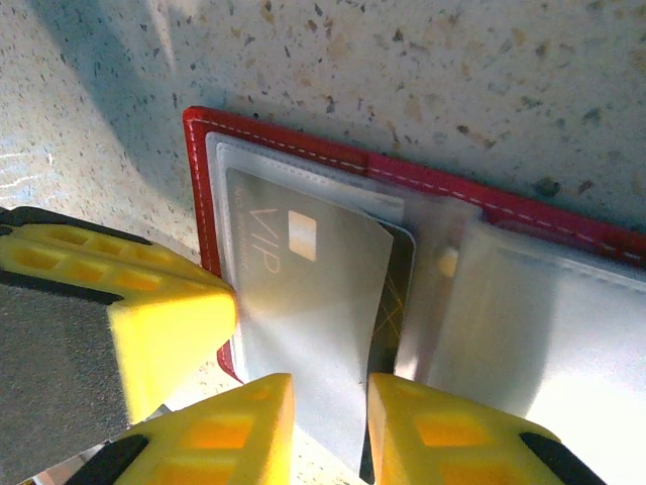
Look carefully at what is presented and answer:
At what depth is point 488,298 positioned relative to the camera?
0.068 meters

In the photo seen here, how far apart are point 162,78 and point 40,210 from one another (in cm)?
5.8

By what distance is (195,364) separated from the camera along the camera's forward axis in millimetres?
113

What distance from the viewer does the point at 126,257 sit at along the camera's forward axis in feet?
0.384

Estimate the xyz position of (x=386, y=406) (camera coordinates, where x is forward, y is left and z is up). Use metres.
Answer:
(0.072, -0.011, -0.029)

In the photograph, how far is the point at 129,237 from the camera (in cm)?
12.9

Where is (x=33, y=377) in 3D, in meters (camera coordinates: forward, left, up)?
(0.089, 0.066, -0.030)

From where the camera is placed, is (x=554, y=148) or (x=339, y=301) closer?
(x=554, y=148)

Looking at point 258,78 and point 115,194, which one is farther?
point 115,194

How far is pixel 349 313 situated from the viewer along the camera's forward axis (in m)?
0.090

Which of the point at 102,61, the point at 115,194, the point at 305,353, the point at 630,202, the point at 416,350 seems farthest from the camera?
the point at 115,194

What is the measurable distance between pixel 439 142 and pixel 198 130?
0.065 metres

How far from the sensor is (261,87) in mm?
96

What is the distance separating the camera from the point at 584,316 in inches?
2.37

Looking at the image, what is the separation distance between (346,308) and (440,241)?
0.096 ft

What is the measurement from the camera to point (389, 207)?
0.074 metres

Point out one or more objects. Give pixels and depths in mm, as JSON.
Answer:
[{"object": "snap stud", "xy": [445, 261], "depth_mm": 72}, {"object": "silver card", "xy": [302, 303], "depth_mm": 101}]
